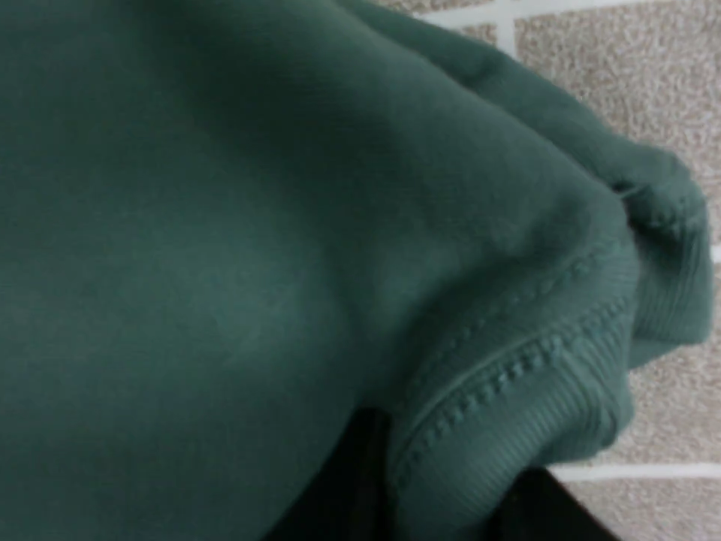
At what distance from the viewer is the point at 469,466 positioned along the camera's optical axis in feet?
0.273

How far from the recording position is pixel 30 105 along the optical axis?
12.0cm

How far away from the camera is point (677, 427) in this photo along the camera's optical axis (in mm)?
108

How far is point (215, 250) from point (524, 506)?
68 millimetres

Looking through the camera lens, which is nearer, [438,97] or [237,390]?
[438,97]

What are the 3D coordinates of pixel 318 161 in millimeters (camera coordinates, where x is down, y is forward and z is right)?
(-18, 113, -7)

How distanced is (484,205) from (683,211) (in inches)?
1.14

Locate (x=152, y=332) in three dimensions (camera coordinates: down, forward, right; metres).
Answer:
(0.011, 0.127, -0.038)

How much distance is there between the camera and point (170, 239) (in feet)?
0.401

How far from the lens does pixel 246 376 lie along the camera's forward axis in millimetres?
125

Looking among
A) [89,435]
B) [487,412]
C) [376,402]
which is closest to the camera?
[487,412]

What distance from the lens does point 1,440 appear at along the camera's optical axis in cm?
13.9

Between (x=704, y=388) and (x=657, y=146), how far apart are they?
39 millimetres

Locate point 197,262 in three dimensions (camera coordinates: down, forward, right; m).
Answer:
(-0.001, 0.122, -0.029)

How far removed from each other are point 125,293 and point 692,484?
0.104 meters

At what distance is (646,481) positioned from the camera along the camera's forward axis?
0.111 meters

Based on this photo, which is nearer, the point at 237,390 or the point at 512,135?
the point at 512,135

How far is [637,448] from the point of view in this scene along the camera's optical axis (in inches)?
4.27

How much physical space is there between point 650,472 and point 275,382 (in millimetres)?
66

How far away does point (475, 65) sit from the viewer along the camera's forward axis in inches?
4.09

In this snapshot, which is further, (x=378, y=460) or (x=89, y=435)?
(x=89, y=435)

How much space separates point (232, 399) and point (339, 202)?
42mm

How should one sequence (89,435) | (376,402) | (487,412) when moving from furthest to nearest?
1. (89,435)
2. (376,402)
3. (487,412)
